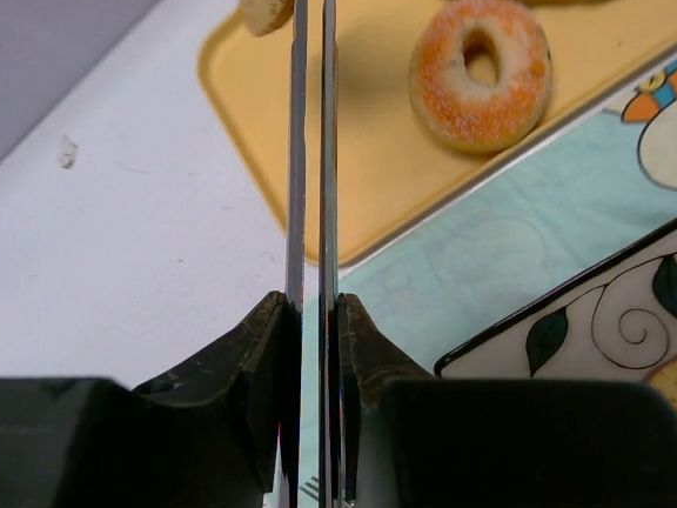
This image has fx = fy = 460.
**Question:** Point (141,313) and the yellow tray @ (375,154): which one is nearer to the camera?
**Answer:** the yellow tray @ (375,154)

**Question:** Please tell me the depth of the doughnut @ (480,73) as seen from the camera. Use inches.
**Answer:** 11.7 in

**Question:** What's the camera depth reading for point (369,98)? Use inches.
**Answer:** 13.1 in

